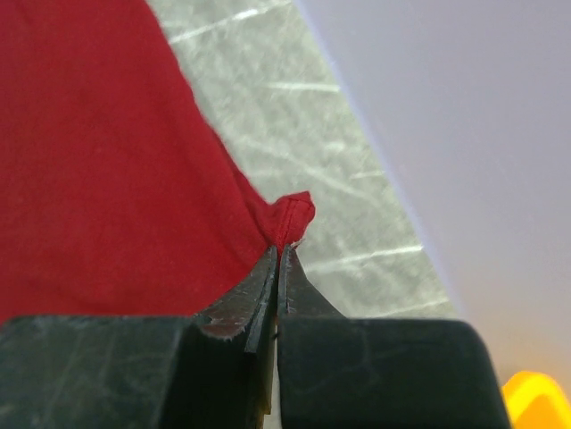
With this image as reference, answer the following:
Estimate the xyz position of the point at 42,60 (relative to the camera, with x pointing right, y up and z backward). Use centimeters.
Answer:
(-15.7, 9.5, -21.8)

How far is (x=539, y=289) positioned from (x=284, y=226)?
0.17m

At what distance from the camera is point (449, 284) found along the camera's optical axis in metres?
0.28

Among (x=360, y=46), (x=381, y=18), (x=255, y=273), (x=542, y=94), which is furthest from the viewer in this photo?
(x=360, y=46)

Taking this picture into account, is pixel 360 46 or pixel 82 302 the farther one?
pixel 360 46

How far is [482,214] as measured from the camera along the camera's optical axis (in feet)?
0.77

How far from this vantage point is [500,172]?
0.697 feet

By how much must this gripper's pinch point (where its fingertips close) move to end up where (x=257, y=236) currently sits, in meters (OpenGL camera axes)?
(-0.014, 0.005, -0.045)

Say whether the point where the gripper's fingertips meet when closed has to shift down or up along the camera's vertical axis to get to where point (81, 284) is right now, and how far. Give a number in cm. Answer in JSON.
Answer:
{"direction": "down", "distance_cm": 2.3}

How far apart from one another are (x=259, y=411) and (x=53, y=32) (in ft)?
0.85

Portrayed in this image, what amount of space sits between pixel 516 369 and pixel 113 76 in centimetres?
34.6

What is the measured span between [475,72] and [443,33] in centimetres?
3.2

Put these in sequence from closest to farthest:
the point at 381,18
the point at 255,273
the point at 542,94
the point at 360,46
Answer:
the point at 255,273
the point at 542,94
the point at 381,18
the point at 360,46

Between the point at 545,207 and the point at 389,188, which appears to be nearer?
the point at 545,207

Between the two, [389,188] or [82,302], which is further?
[389,188]

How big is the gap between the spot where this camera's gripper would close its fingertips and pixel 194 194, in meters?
0.09

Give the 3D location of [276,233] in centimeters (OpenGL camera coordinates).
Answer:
(-0.7, -1.0, -16.1)

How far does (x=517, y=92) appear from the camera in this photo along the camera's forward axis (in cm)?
18.7

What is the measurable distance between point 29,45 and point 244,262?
19.3 centimetres

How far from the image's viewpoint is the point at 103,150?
0.695ft

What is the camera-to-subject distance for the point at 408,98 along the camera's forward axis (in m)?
0.25

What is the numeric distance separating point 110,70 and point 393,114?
0.20 meters

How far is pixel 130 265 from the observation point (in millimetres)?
204

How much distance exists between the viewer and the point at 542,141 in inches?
7.30

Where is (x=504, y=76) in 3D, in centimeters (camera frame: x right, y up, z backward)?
(11.6, 7.4, -18.9)

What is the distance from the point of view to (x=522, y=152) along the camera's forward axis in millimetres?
197

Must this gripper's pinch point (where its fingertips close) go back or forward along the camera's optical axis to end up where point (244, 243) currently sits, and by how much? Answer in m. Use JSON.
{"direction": "forward", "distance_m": 0.051}
